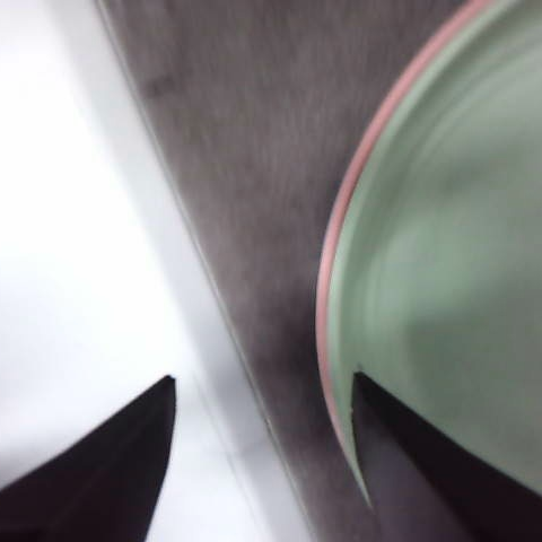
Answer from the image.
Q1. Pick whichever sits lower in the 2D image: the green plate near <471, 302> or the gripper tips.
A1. the gripper tips

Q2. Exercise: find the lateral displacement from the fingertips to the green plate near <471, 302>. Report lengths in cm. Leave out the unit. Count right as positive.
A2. 7

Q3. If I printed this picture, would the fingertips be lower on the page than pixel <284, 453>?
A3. nope

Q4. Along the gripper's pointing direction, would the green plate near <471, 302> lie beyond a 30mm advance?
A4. yep

